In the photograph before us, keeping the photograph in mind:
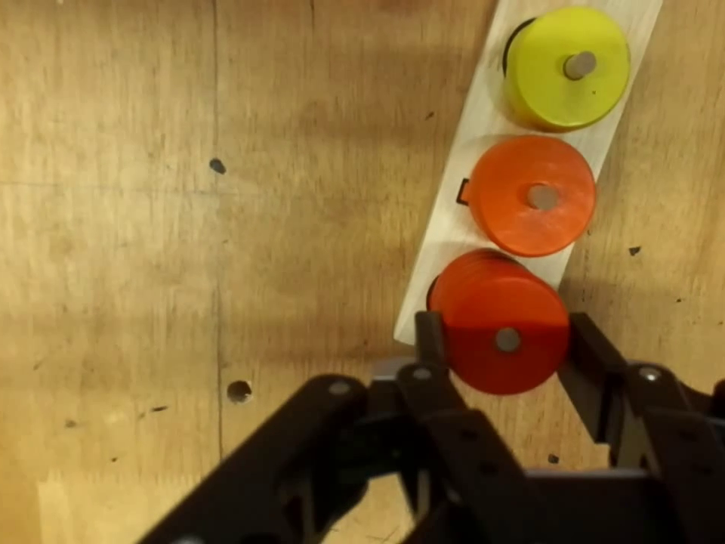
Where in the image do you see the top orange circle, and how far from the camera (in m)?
[507, 366], 0.154 m

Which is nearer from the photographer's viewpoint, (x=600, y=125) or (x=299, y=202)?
(x=600, y=125)

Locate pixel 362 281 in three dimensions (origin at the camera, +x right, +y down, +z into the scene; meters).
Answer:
(0.000, 0.004, 0.218)

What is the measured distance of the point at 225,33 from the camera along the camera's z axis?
0.665 feet

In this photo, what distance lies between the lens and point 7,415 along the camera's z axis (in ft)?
0.779

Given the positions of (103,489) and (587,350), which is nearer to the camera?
(587,350)

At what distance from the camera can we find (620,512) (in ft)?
0.277

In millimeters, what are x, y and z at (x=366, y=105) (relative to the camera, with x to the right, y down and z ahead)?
(2, -61, 205)

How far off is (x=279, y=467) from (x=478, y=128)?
0.454ft

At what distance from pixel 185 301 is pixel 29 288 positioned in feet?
0.196

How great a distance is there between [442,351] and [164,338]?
13.3 centimetres

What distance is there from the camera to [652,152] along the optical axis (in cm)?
20.2

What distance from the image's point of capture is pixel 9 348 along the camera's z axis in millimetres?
232

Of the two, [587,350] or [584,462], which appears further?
[584,462]

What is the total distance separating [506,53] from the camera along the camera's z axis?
0.607 ft

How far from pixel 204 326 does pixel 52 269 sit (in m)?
0.061

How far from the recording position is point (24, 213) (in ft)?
0.722

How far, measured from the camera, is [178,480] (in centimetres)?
24.0
